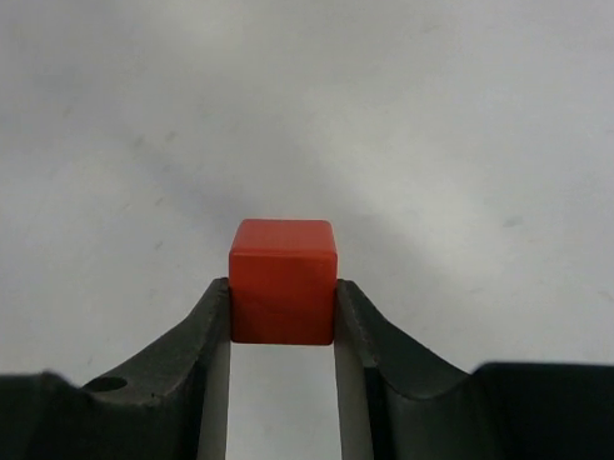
[INFO] the small orange-red wooden cube near [280, 281] distance to camera: 0.134 m
[INFO] camera-to-point at [224, 14] distance: 0.234 m
[INFO] closer to camera (the point at [313, 194] vs the point at [121, 376]): the point at [121, 376]
